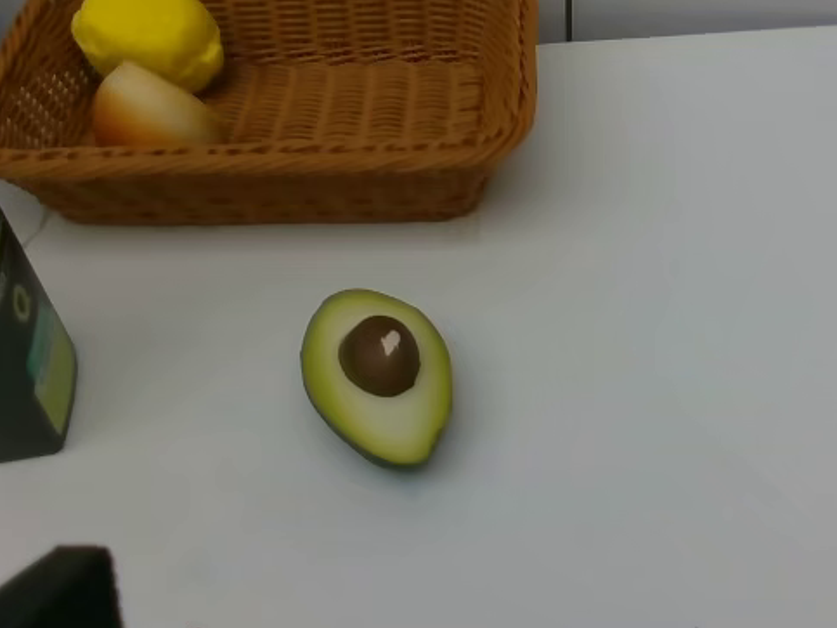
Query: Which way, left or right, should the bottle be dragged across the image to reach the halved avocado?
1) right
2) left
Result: 1
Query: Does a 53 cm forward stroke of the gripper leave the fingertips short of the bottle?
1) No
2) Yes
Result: 1
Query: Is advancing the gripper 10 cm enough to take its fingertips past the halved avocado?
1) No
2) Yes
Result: 1
